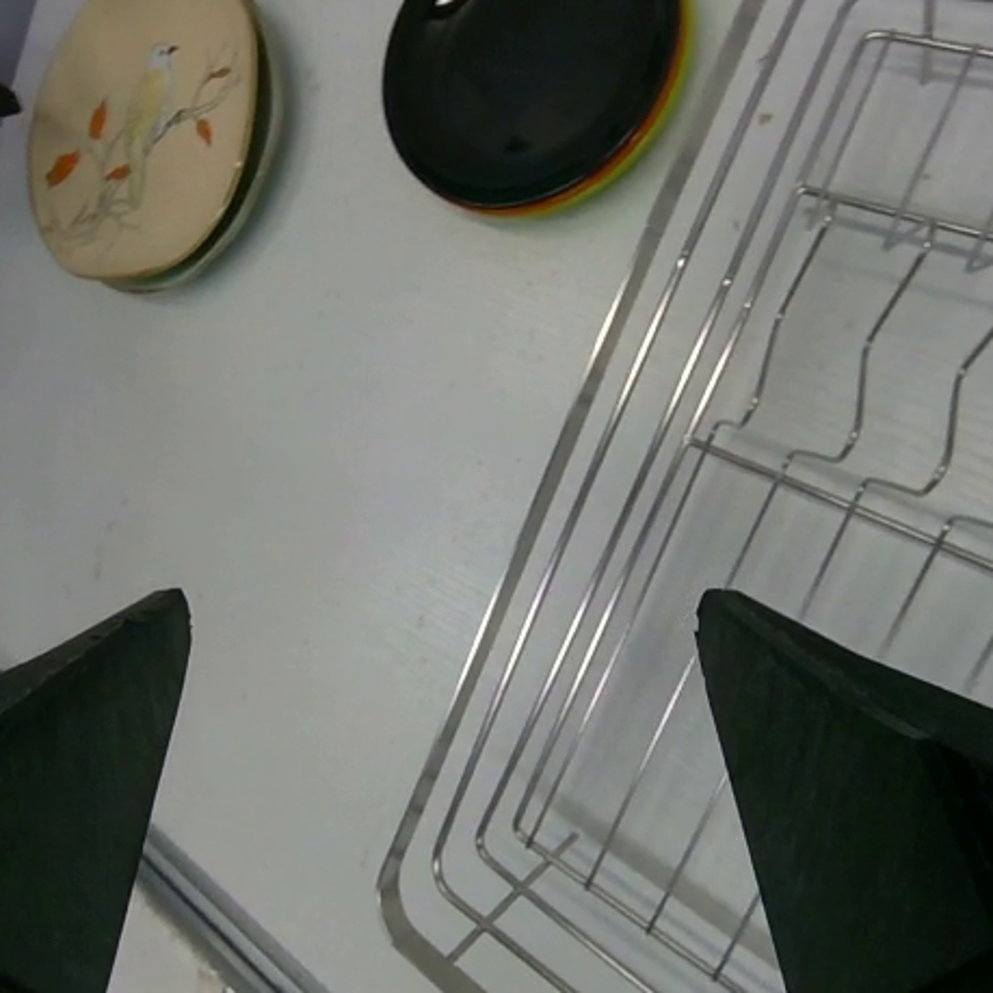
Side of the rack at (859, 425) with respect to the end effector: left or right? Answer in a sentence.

With respect to the fingers, the rack at (859, 425) is located on the right.

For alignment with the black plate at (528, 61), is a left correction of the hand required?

No

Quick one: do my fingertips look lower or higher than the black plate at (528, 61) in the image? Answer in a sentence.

The fingertips are lower in the image.

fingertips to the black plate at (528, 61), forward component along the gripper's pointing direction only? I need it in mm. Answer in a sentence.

The black plate at (528, 61) lies ahead of the gripper tips, along the gripper axis, by 338 millimeters.

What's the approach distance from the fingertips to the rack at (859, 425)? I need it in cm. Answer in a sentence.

To be level with the rack at (859, 425), the gripper must still advance 15.9 centimeters.

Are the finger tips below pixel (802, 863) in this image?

No.

